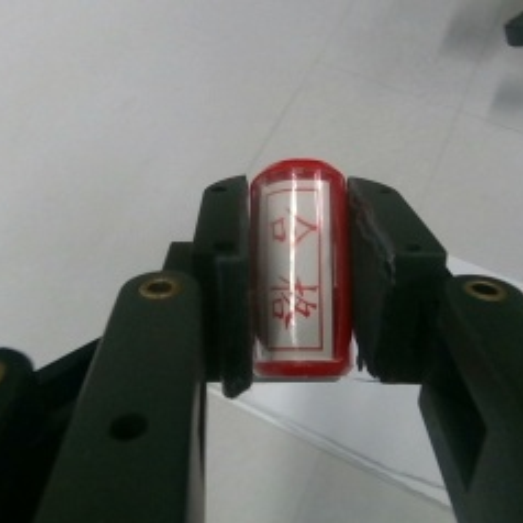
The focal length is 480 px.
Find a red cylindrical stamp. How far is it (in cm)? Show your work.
Location: (297, 190)
Opposite edges: (296, 161), (303, 376)
Apparent size = √((303 − 296)² + (376 − 161)²) = 215 px
Actual size ≈ 4.7 cm
Distance from the camera = focal length × actual size / apparent size = 480 × 4.7 / 215 = 10.5 cm
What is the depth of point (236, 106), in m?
0.278
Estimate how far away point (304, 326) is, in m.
0.100
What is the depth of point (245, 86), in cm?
28.5
